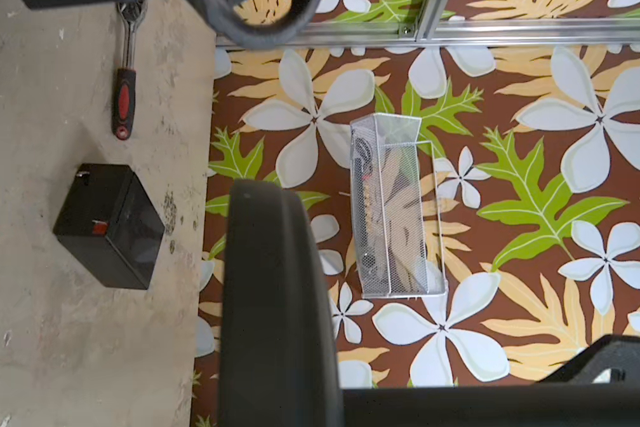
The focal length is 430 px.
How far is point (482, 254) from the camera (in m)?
0.743
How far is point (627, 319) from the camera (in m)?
0.697
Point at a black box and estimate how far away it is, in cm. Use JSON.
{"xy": [111, 227], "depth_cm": 34.6}
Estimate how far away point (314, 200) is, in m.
0.799
